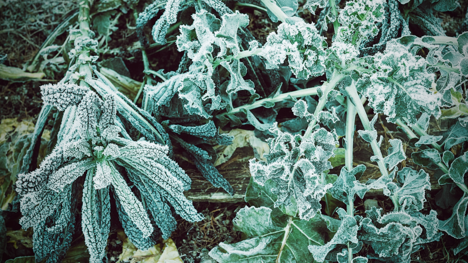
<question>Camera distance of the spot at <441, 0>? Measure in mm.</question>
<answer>Roughly 721 mm.</answer>
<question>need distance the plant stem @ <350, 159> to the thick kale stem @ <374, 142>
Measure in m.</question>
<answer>Estimated: 0.060 m.</answer>
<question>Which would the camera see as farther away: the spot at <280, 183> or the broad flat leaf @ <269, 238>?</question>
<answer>The broad flat leaf @ <269, 238> is further away.</answer>
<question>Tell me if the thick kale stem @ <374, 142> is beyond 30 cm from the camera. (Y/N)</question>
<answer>Y</answer>
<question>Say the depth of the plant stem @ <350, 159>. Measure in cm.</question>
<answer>66.9 cm from the camera.</answer>
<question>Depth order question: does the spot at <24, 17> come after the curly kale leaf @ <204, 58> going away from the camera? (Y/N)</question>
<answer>Y</answer>
